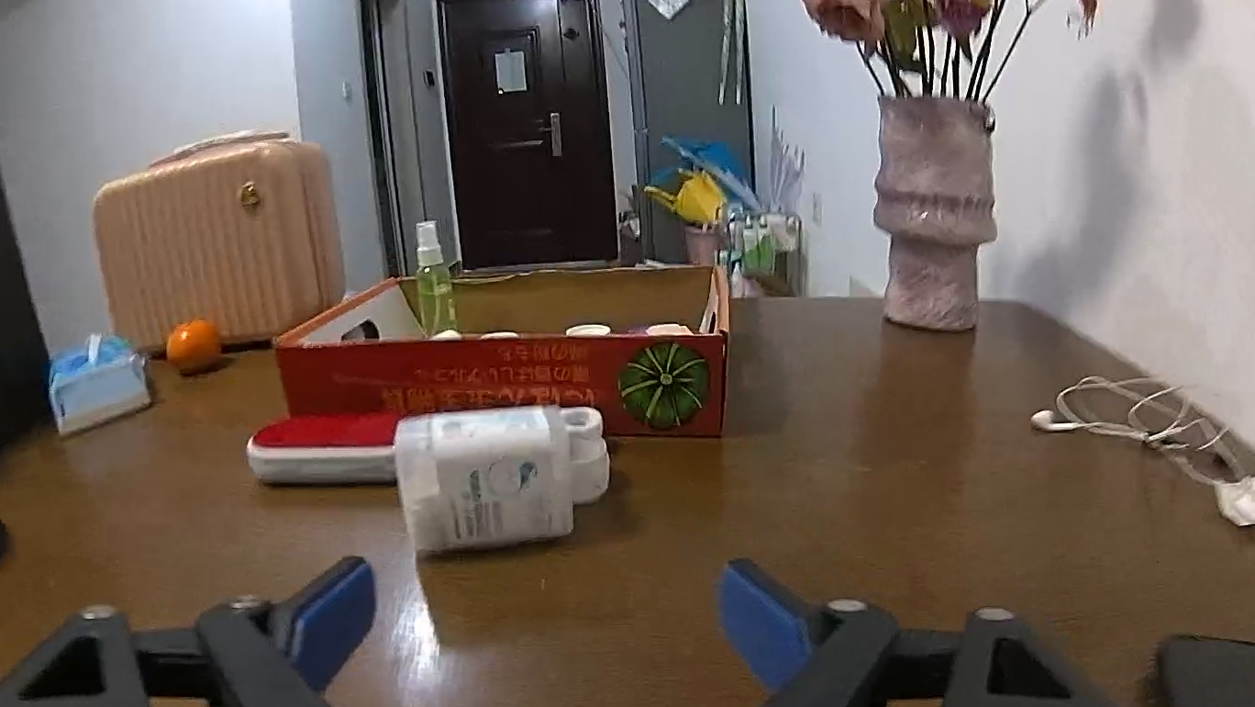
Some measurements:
the pink suitcase vs the red cardboard box farther = The pink suitcase.
Distance (the pink suitcase at (227, 227), the white bottle at (483, 480)) = 0.559 m.
breadth of the white bottle at (483, 480) = 0.065 m.
